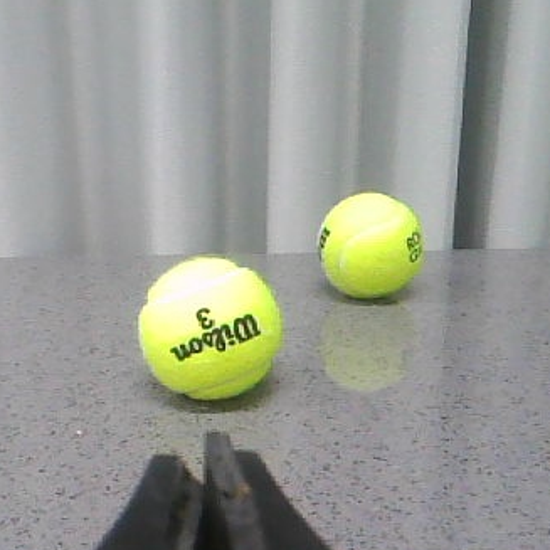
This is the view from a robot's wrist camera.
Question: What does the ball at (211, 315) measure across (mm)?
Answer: 62 mm

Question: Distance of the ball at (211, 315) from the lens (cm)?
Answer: 35.9 cm

